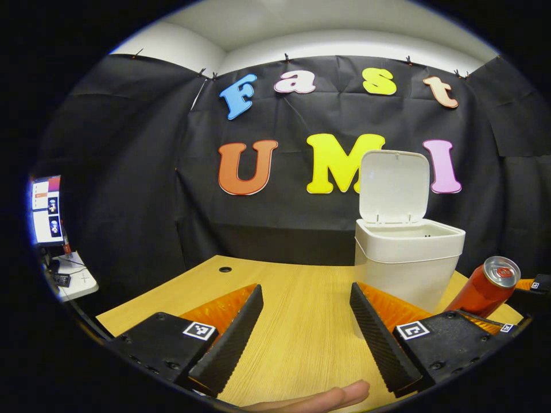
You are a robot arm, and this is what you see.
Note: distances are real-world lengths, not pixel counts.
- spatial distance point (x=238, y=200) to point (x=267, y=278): 39 centimeters
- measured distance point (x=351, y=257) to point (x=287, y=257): 27 centimeters
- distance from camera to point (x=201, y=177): 83 centimeters
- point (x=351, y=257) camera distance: 67 centimeters
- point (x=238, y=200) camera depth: 80 centimeters
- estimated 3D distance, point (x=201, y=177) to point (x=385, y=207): 78 centimeters
